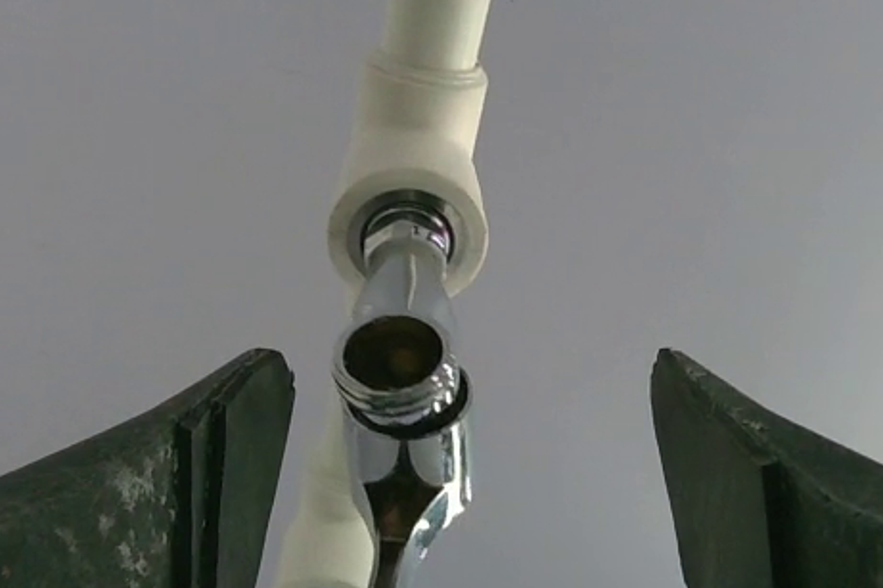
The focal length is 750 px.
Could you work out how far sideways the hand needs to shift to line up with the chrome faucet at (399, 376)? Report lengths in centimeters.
The left/right displacement of the chrome faucet at (399, 376) relative to the tool tip is 1.0 cm to the left.
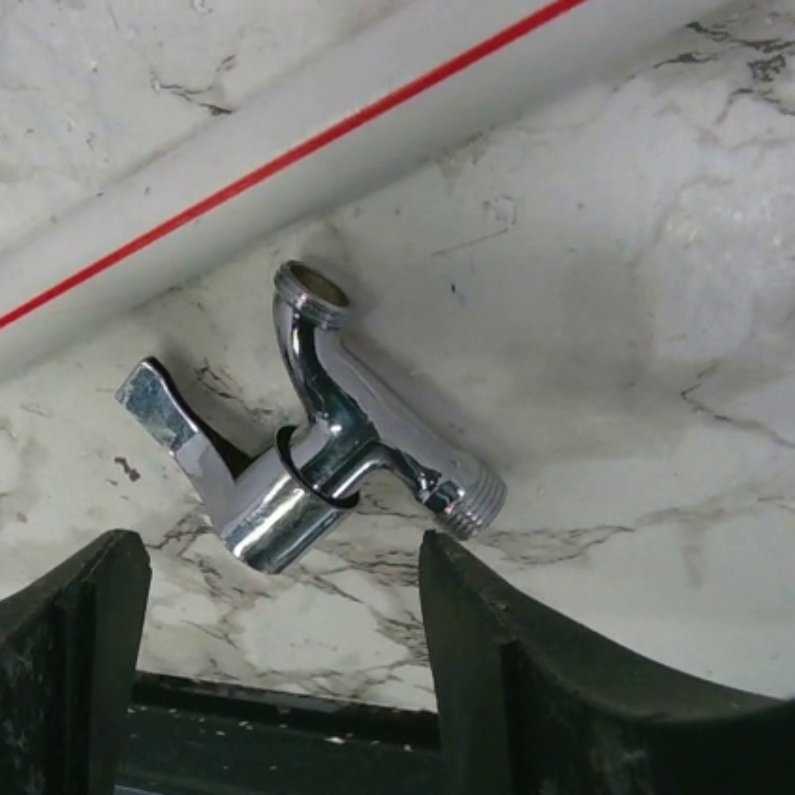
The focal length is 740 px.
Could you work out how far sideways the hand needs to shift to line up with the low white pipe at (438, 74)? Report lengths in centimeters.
The left/right displacement of the low white pipe at (438, 74) relative to the tool tip is 2.8 cm to the right.
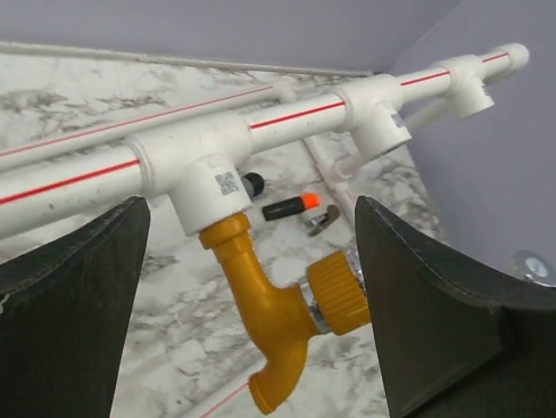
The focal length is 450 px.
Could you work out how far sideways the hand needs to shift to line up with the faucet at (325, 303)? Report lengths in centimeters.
The left/right displacement of the faucet at (325, 303) relative to the tool tip is 3.2 cm to the right.
